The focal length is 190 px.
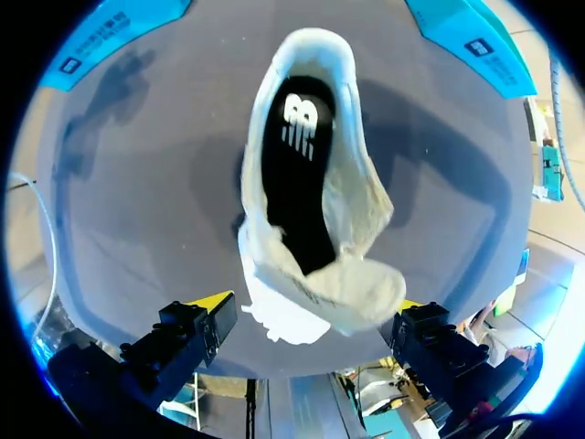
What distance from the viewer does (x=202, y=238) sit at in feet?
0.654

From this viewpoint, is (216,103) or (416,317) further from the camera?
(216,103)

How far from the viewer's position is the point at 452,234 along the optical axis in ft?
0.846

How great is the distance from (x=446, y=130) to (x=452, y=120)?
0.107 feet

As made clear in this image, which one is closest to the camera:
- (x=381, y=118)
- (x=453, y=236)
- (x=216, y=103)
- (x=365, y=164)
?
(x=365, y=164)

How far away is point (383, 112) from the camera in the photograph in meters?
0.195

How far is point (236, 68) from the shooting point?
0.157 meters

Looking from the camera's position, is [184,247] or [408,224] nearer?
[184,247]

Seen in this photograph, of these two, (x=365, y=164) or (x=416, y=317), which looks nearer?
(x=416, y=317)

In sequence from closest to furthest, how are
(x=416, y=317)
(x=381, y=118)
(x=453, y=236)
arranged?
1. (x=416, y=317)
2. (x=381, y=118)
3. (x=453, y=236)

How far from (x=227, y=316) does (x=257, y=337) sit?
0.630 feet

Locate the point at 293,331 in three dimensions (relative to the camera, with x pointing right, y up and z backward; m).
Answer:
(-0.012, -0.113, -0.181)

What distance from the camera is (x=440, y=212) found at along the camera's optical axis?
24.2 centimetres

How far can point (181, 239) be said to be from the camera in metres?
0.195

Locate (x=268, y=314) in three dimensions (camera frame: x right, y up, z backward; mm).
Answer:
(-38, -91, -180)

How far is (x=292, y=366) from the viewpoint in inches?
10.71

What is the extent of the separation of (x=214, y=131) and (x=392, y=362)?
2349mm

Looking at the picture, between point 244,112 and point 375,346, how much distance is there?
413 mm

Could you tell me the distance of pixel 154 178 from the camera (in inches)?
6.78

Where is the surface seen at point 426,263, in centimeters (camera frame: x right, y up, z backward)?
(19.3, -6.2, -26.0)

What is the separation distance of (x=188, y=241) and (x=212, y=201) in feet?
0.192

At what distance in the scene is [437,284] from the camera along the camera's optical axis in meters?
0.279

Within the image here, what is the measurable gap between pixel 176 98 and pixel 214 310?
0.762 ft
